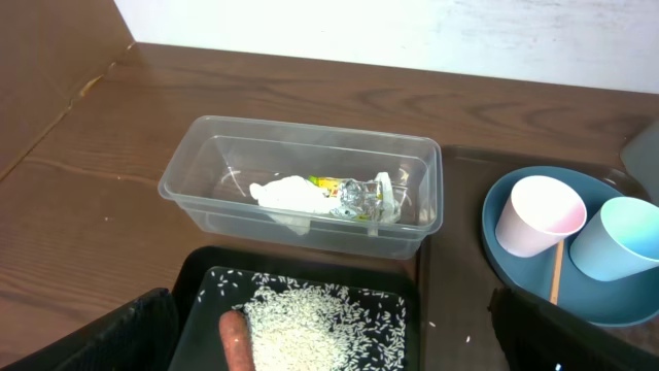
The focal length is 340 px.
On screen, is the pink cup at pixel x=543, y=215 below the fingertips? No
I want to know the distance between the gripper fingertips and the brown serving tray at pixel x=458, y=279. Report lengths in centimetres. Around 35.3 cm
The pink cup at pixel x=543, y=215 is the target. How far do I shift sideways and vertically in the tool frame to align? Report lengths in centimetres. 24.6 cm to the right, 12.9 cm down
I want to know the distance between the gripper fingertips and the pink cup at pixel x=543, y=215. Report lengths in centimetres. Around 38.3 cm
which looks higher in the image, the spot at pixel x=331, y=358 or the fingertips The fingertips
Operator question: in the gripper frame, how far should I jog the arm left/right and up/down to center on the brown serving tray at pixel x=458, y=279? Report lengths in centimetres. 15.3 cm to the right, 20.7 cm down
